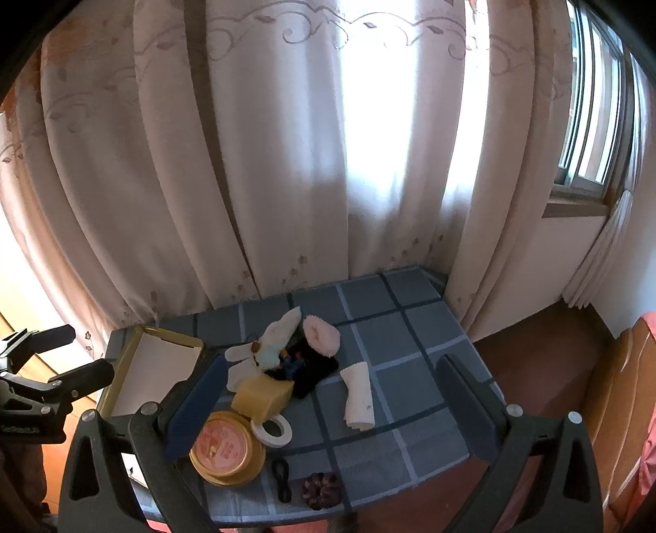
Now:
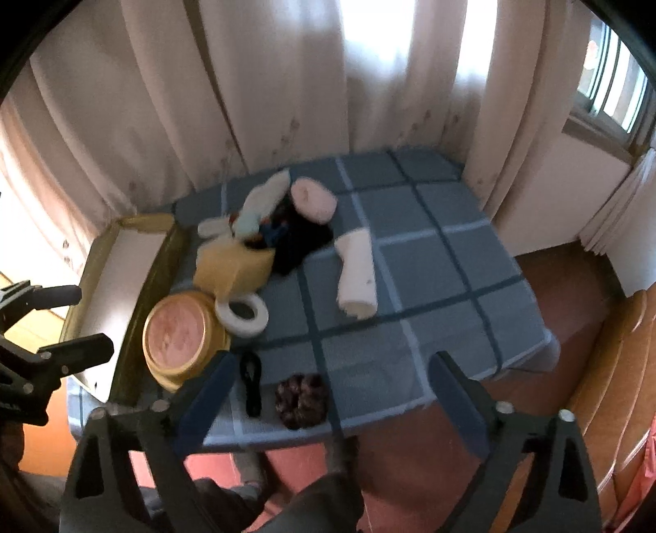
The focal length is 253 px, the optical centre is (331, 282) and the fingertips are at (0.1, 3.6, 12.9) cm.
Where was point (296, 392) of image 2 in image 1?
[319, 485]
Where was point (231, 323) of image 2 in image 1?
[265, 439]
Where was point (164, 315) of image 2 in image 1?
[208, 430]
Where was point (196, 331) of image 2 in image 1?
[239, 445]
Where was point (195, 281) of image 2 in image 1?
[233, 406]
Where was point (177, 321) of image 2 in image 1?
[221, 436]
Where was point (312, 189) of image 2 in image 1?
[321, 330]
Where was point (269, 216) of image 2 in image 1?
[286, 348]
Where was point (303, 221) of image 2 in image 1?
[315, 353]
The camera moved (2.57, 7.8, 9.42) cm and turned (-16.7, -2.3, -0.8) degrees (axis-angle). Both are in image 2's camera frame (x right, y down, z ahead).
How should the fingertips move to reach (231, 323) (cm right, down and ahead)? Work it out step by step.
Match in image 1: (265, 439)
Lens distortion: too large to triangulate
Depth ≈ 24.1 cm
Right of the camera ≈ -10.2 cm
Down from the camera ≈ 4.2 cm
Offset = (right, down, depth) - fingertips = (-10.2, 4.2, 24.1) - (0.1, 3.6, 12.9) = (-10.3, 0.6, 11.2) cm
If I closed now, would that point be between the fingertips? no
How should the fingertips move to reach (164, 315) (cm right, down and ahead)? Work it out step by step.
Match in image 1: (208, 430)
Lens distortion: noticeable, but triangulation still works here
Corrected for the turn = (208, 430) rotated by (16.7, 2.3, 0.8) degrees = (232, 340)
Parallax in x = 232 - 164 = 68 px
Pixels from centre = 232 - 331 = -99 px
Depth = (focal length · move right - pixels from centre · move ahead) / parallax = (253 · 2.57 - (-99) · 9.42) / 68 = (650.21 - (-932.58)) / 68 = 1582.79 / 68 = 23.3 cm
Right of the camera ≈ -18.4 cm
Down from the camera ≈ 3.6 cm
Offset = (right, down, depth) - fingertips = (-18.4, 3.6, 23.3) - (0.1, 3.6, 12.9) = (-18.5, 0.0, 10.4) cm
If I closed now, would that point be between the fingertips? no
